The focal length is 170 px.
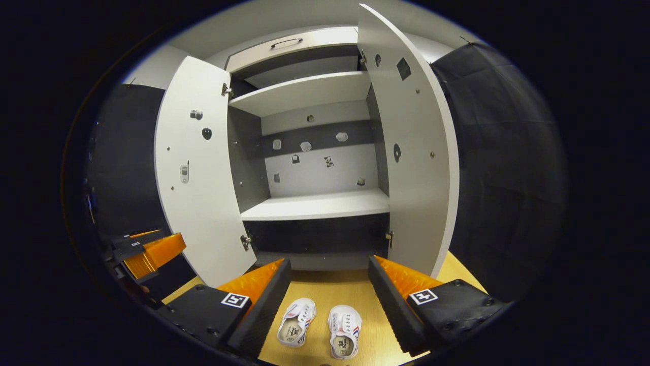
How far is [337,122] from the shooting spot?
64.0 cm

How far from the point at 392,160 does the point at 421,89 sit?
0.216m

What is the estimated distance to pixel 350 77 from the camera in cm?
38.1

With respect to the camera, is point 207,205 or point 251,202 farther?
point 251,202

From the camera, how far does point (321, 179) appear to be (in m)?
0.698

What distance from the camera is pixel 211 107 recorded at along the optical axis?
0.333 metres

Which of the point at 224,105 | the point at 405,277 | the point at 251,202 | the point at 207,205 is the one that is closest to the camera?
the point at 405,277

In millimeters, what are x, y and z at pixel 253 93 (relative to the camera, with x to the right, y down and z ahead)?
(-240, -353, 413)

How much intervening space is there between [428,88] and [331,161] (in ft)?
1.820

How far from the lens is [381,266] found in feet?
0.389

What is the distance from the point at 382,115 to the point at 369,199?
29.6 cm

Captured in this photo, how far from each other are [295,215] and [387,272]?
1.187ft

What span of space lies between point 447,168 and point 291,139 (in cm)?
64.6

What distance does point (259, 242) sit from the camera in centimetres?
56.4

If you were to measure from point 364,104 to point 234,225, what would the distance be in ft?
2.379

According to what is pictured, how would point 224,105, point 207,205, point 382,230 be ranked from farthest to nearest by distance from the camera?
point 382,230, point 224,105, point 207,205

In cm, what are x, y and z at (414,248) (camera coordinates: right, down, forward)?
(16.7, 13.1, 25.0)

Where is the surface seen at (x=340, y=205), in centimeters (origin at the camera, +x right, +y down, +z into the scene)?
(4.7, 6.3, 48.6)

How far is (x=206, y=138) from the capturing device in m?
0.336

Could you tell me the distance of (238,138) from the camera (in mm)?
509

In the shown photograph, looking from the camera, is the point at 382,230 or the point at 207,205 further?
the point at 382,230

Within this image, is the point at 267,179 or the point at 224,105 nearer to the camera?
the point at 224,105

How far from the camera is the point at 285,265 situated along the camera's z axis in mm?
128
